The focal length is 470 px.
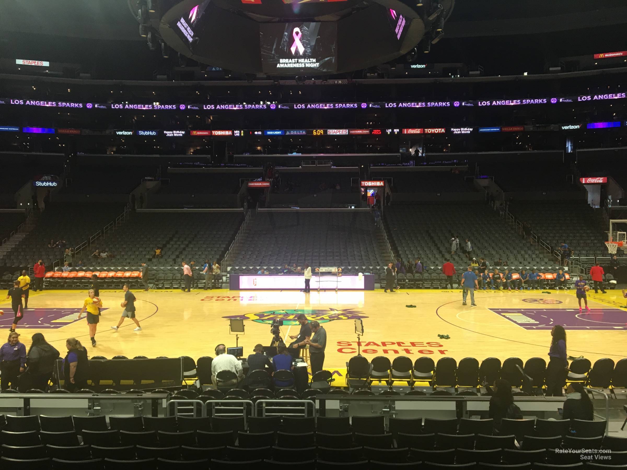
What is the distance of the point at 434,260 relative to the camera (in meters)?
26.7

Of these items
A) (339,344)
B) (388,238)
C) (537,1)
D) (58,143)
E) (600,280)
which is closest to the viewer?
(339,344)

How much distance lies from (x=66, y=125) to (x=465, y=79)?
3427 cm

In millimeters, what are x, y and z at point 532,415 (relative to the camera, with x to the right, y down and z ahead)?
(3137, 2591, 6789)

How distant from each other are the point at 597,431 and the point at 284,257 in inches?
882

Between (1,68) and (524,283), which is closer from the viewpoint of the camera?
(524,283)

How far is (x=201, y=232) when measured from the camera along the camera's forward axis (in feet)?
100

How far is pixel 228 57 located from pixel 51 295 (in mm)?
17989

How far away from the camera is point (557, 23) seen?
3744cm

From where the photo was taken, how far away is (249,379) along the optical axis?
7992mm

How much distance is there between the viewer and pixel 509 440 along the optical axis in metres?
5.50

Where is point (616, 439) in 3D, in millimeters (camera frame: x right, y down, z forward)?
(3378, 2279, 5277)

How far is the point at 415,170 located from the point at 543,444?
118ft

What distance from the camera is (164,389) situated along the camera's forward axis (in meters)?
8.34

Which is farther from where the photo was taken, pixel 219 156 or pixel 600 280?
pixel 219 156

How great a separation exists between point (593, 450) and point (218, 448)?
4126 millimetres

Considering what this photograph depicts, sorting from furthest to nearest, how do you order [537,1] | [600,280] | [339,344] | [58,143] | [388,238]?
[58,143]
[537,1]
[388,238]
[600,280]
[339,344]

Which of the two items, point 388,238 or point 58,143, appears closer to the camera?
point 388,238

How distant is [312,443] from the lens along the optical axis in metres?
5.49

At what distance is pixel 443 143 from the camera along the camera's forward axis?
145 ft

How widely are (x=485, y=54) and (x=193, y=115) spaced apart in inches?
1046

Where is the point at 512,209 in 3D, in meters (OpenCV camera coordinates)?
(13.95, -1.79, 33.25)

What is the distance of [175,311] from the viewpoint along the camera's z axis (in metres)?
17.8
